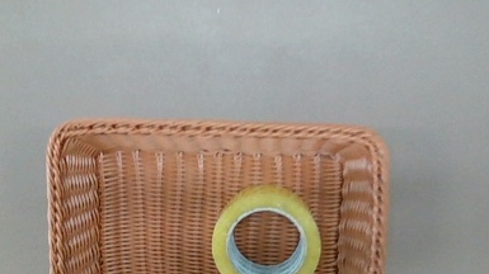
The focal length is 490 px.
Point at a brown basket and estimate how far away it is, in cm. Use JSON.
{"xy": [140, 189], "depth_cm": 55.6}
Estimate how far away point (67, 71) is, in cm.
54.9
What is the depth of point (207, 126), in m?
0.488
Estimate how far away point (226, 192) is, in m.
0.552
